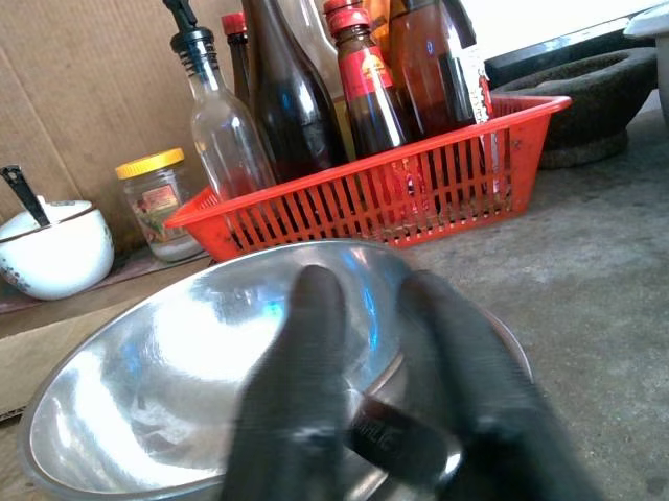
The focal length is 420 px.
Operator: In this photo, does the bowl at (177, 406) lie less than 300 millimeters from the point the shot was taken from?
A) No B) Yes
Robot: B)
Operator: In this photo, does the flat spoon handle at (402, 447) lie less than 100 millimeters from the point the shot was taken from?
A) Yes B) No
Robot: A)
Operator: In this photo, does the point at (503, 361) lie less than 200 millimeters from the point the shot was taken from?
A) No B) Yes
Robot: B)
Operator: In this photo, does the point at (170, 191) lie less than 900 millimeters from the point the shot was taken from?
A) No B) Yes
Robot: B)
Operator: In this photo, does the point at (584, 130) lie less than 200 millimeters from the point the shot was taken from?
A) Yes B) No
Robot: B)
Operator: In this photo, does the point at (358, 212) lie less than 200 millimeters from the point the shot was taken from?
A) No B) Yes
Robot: A)
